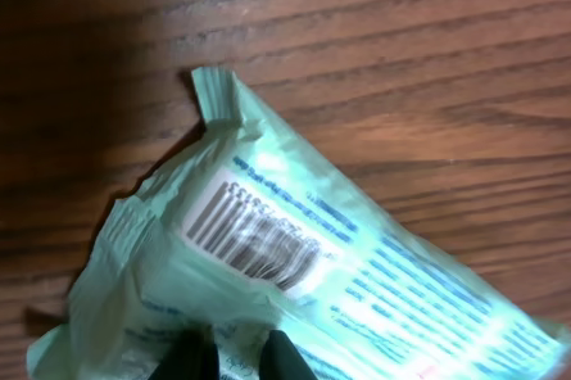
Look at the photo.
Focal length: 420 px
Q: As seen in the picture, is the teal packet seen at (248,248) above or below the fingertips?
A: above
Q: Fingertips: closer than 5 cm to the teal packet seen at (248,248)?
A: yep
